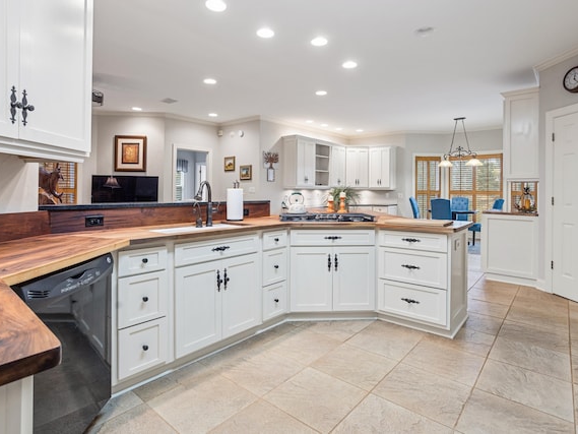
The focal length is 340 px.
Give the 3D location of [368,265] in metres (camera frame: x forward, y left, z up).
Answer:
(3.07, -0.71, -0.44)

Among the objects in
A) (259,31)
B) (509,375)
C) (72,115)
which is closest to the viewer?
(72,115)

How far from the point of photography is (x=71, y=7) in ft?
5.34

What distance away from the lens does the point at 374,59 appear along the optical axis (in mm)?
3656

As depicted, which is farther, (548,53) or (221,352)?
(548,53)

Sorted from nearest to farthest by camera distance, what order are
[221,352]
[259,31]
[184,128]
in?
[221,352] < [259,31] < [184,128]

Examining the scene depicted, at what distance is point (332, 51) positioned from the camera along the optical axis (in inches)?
136

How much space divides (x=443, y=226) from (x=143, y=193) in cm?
492

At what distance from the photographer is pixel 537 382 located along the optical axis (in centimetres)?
206

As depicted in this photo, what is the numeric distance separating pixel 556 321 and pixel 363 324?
1756 millimetres

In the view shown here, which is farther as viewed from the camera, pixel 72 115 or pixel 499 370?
pixel 499 370

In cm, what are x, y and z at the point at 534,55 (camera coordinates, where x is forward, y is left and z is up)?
(357, -259, 170)

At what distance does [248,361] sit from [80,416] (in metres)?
1.08

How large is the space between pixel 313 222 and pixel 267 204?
3.11 ft

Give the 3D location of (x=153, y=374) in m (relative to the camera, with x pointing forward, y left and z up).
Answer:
(2.15, 0.84, -0.98)

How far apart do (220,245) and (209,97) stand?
331 centimetres

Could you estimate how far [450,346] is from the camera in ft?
8.47

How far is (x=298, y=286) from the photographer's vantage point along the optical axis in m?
3.08

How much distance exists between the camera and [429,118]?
6.44 metres

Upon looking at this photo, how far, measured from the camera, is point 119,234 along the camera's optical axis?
2.19m

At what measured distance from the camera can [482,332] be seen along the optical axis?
284 centimetres

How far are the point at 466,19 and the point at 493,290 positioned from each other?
9.86 ft

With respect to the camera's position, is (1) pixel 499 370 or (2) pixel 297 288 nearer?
(1) pixel 499 370
